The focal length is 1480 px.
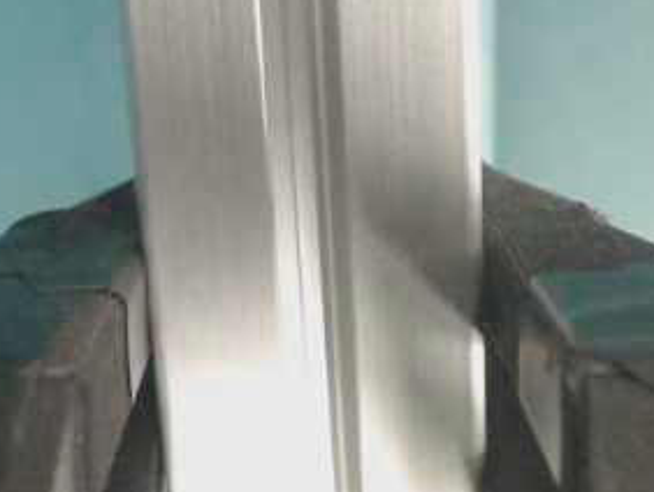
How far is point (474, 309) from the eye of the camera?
12.5cm

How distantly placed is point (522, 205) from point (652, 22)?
0.756ft

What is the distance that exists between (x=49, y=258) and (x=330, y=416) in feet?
0.098

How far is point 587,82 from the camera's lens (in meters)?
0.349

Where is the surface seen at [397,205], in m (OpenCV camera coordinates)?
(0.006, -0.003, 0.121)

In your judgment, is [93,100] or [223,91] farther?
[93,100]

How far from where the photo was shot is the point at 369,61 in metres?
0.116

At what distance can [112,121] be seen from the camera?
357 millimetres

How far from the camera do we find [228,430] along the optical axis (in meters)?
0.127

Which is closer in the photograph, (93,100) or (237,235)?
(237,235)

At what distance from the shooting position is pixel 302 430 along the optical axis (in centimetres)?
12.9

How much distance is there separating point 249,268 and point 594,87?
24.1 cm

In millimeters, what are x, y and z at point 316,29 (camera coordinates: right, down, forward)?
(-1, -17, 116)

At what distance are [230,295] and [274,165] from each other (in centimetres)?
1.2

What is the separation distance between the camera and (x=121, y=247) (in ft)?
0.392

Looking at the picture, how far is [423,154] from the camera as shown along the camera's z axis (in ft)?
0.392

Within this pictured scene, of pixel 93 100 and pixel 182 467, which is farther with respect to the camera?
pixel 93 100

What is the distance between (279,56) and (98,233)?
0.022 meters

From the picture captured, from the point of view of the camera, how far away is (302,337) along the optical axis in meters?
0.126

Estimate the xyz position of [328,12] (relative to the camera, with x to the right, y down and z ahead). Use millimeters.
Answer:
(0, -18, 115)
